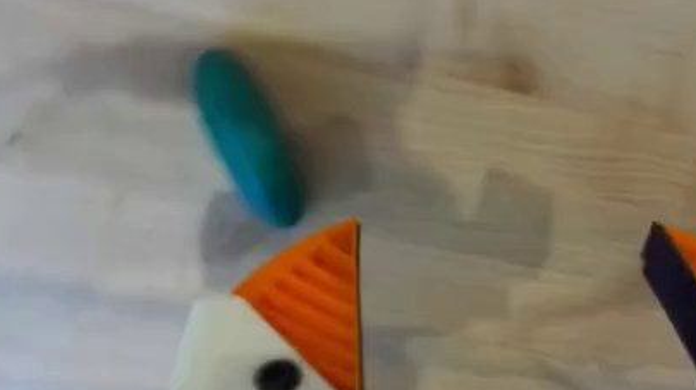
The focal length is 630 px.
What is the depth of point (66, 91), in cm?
29.1
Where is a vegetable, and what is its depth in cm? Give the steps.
Position in the image: (243, 136)
Edges: (205, 51), (291, 223)
Span in pixels = sqrt((291 - 205)^2 + (223 - 51)^2) = 192 px
Real span: about 8.8 cm
Distance = focal length * real span / span in pixels = 630 * 8.8 / 192 = 28.9 cm
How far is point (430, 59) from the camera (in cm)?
32.3
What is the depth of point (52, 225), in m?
0.299
